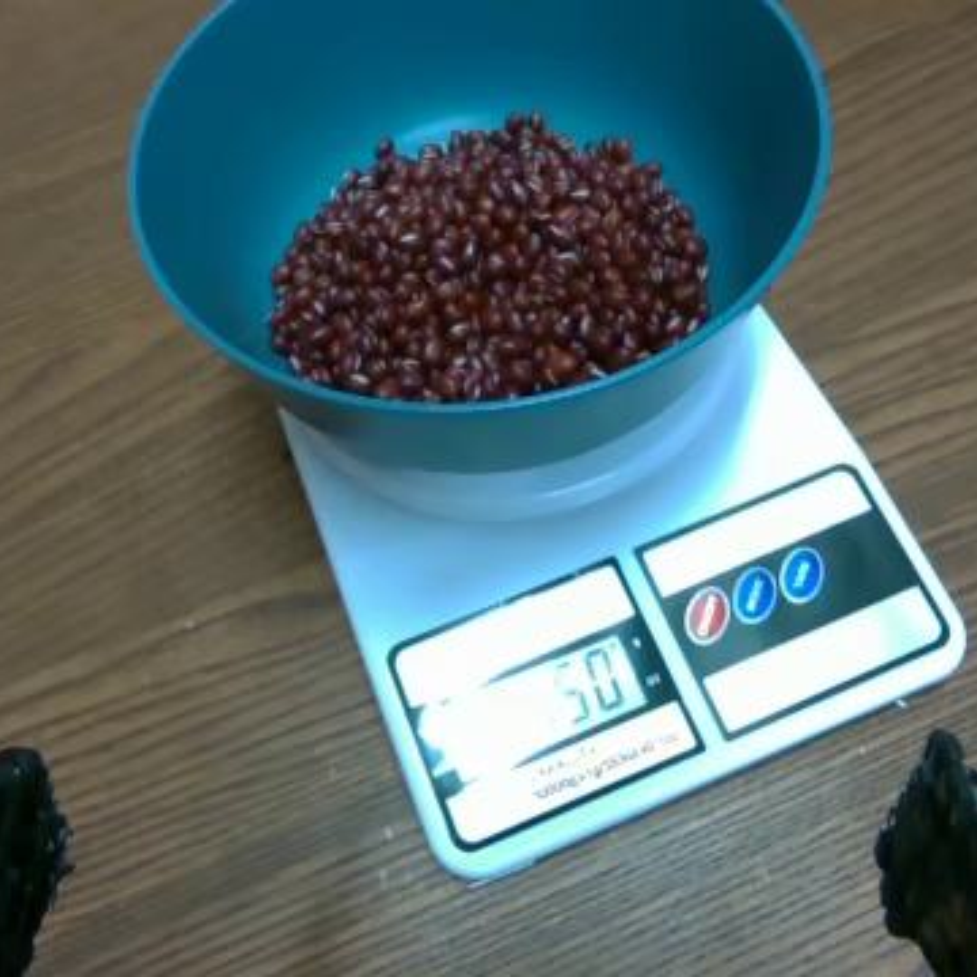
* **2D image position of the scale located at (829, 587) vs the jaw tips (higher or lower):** higher
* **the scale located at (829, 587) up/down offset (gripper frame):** down by 55 mm
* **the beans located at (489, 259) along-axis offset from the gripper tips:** 182 mm
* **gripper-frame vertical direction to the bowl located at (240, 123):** up
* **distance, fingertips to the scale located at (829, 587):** 169 mm
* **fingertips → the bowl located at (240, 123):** 218 mm
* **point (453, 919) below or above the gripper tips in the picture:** below
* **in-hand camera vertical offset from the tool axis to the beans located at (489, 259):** up by 21 mm
